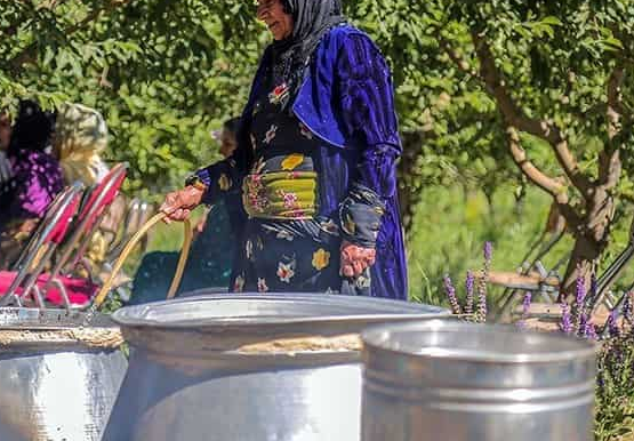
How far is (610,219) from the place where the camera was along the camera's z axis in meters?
7.58

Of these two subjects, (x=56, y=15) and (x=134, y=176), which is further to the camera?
(x=134, y=176)

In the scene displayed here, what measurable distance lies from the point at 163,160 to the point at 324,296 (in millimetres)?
3838

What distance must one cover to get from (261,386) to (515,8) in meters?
3.50

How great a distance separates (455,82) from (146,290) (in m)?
1.89

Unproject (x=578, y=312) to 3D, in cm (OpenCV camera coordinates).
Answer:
(90, 32, 514)

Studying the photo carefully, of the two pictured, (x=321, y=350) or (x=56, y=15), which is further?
(x=56, y=15)

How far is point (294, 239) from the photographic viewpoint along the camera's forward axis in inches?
177

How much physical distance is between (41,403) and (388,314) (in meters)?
1.25

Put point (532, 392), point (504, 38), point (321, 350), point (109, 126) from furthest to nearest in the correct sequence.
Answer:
1. point (109, 126)
2. point (504, 38)
3. point (321, 350)
4. point (532, 392)

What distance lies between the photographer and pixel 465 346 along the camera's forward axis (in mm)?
3069

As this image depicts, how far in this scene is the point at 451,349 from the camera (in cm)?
304

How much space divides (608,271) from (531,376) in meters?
3.29

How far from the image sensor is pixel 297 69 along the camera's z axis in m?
4.46

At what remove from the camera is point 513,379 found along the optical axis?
267 centimetres

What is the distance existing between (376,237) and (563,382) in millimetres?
1688

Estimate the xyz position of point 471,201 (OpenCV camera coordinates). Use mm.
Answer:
(1569, -191, 15173)

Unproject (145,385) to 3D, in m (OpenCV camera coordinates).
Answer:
(-0.38, 0.36, 3.25)

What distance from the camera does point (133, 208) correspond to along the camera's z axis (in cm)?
840

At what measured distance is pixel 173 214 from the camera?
4.46 m

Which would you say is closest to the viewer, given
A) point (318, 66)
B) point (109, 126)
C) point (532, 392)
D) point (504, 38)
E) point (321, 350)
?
point (532, 392)

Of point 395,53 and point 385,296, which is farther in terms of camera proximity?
point 395,53

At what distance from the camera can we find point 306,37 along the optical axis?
14.7ft
